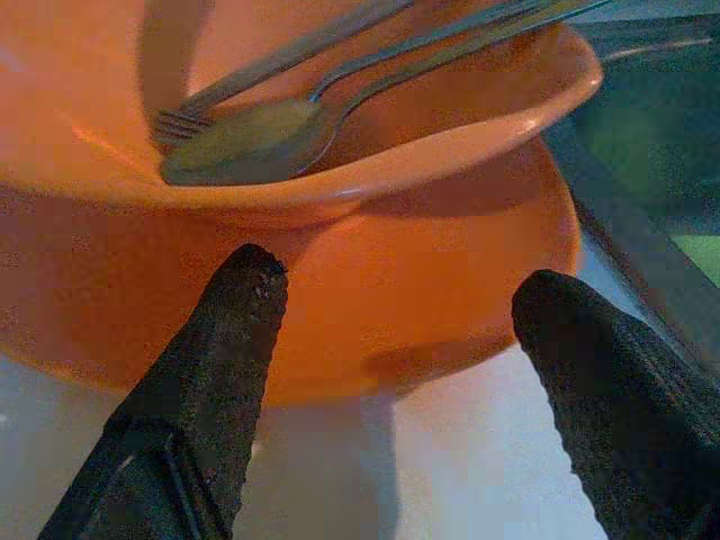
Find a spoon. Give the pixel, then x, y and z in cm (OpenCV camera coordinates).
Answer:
(242, 140), at (-3.7, -4.2, 14.2)

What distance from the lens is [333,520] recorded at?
11.1 centimetres

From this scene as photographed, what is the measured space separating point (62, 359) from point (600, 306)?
0.116m

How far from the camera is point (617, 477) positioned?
6.8 cm

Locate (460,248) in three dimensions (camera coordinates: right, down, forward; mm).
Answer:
(34, -9, 154)

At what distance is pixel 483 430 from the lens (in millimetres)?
124

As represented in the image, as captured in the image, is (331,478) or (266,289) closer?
(266,289)

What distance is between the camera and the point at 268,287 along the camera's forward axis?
9.1 centimetres

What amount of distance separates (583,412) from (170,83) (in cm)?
17.0

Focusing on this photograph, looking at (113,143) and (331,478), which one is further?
(113,143)

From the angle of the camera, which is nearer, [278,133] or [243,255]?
[243,255]

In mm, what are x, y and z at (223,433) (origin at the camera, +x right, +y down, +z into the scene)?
(-20, 23, 68)

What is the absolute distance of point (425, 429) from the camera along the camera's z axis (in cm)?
12.4

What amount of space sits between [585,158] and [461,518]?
0.516 feet

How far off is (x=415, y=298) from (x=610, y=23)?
291mm

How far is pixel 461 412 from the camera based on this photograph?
0.126 metres

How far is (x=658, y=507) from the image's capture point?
0.061 meters

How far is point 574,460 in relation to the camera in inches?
3.13
